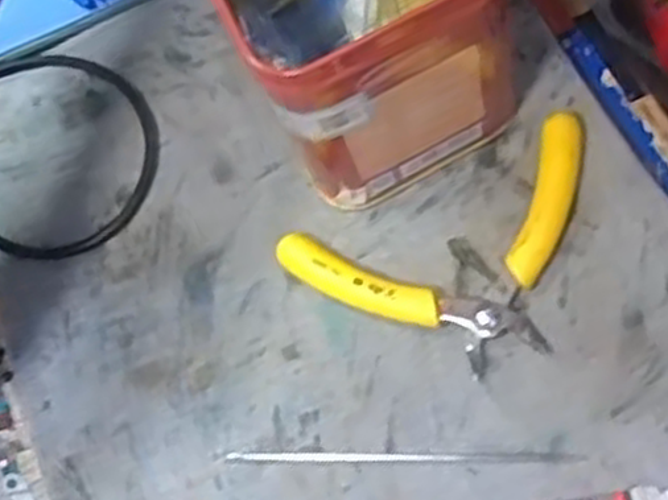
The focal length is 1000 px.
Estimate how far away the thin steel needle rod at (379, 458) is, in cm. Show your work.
Opposite edges: (223, 458), (577, 458)
Physical size ≈ 10.7 cm
Size in pixels = 577 − 223 = 354 px
Distance from the camera = focal length × physical size ÷ size in pixels = 1000 × 10.7 ÷ 354 = 30.2 cm
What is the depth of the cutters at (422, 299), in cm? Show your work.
Opposite edges: (278, 263), (583, 125)
Physical size ≈ 10.7 cm
Size in pixels = √((583 − 278)² + (263 − 125)²) = 335 px
Distance from the camera = focal length × physical size ÷ size in pixels = 1000 × 10.7 ÷ 335 = 31.9 cm
